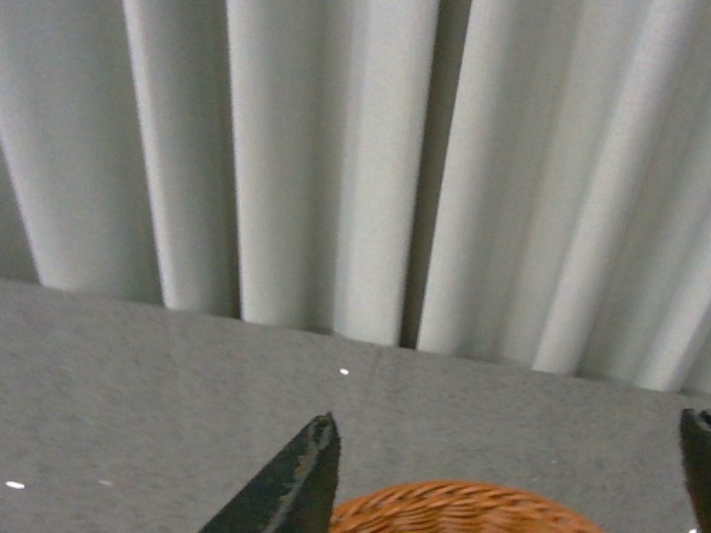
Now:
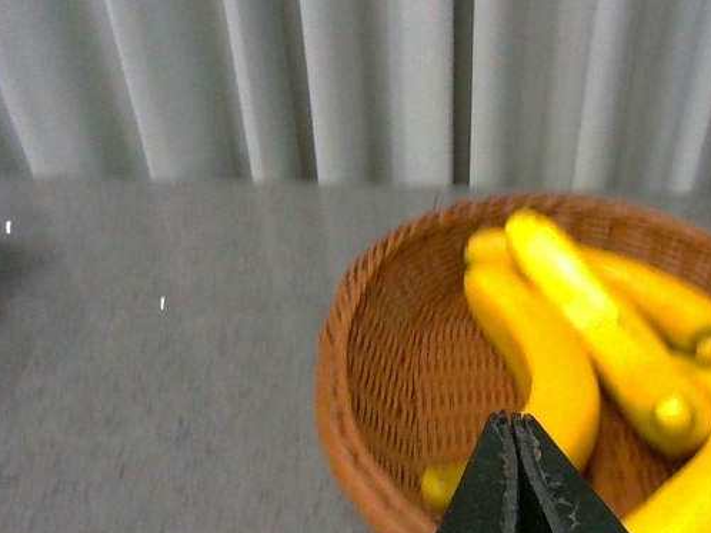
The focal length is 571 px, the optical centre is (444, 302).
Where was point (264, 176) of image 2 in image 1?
[180, 306]
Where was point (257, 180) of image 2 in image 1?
[170, 309]
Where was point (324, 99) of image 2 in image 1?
[257, 238]
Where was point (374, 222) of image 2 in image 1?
[291, 410]
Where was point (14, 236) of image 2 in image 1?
out of view
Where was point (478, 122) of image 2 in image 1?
[435, 291]
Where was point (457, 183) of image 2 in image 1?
[403, 347]
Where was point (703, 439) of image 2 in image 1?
out of view
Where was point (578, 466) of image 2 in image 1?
out of view
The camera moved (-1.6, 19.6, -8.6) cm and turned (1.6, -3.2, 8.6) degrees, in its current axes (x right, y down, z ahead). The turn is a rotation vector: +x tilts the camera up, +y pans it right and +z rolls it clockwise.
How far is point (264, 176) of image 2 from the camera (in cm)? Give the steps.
Match in image 1: (180, 306)
Lens distortion: small
Corrected for the turn = (180, 306) rotated by (-1.6, 3.2, -8.6) degrees = (222, 358)
Disparity in y = 358 - 176 = 182 px
Pixels from centre = 358 - 302 = 56 px
Depth = (focal length * move down - pixels from centre * move ahead) / disparity = (571 * 19.6 - 56 * (-8.6)) / 182 = (11191.6 - (-481.6)) / 182 = 11673.2 / 182 = 64.1 cm
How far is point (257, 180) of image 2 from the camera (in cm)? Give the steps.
Match in image 1: (170, 309)
Lens distortion: small
Corrected for the turn = (170, 309) rotated by (-1.6, 3.2, -8.6) degrees = (213, 362)
Disparity in y = 362 - 180 = 182 px
Pixels from centre = 362 - 302 = 60 px
Depth = (focal length * move down - pixels from centre * move ahead) / disparity = (571 * 19.6 - 60 * (-8.6)) / 182 = (11191.6 - (-516)) / 182 = 11707.6 / 182 = 64.3 cm
